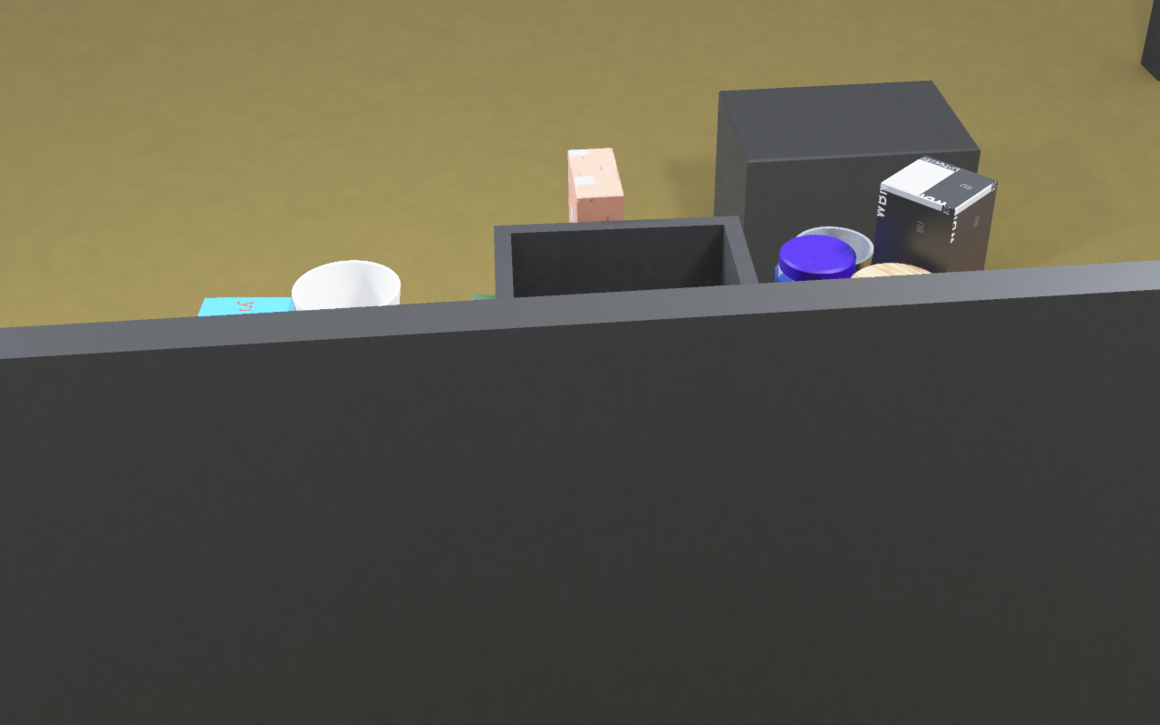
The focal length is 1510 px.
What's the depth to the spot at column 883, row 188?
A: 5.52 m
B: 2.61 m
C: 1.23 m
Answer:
C
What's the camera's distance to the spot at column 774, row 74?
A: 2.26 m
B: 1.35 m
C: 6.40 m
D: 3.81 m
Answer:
D
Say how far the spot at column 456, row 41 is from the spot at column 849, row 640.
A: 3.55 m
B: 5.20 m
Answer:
A
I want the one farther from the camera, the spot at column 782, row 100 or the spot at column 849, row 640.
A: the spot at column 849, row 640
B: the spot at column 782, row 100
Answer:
B
